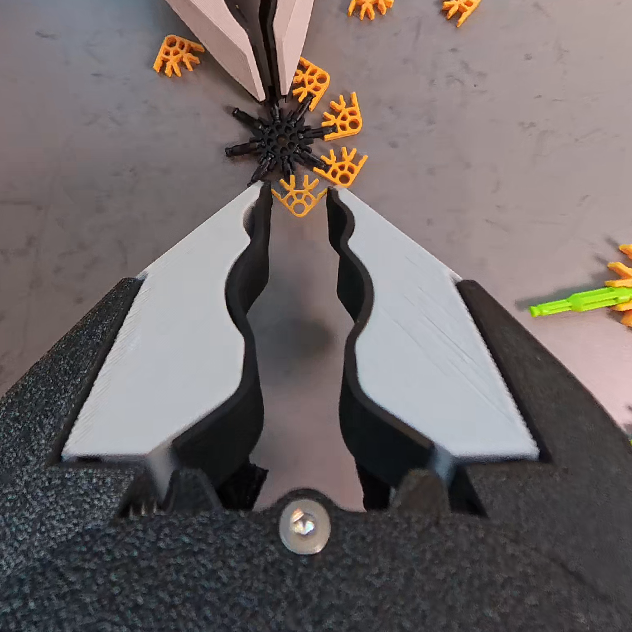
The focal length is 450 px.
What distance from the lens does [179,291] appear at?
0.092 m

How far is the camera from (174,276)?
95mm

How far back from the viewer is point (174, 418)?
0.071 metres

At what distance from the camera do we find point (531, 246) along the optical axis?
0.162m

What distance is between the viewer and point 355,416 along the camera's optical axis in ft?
0.251

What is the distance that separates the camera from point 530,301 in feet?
0.538

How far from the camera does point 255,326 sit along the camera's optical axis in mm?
165

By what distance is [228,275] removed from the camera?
0.096m

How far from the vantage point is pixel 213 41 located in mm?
128

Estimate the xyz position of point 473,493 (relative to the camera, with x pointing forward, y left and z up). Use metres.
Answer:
(0.065, -0.020, -0.022)
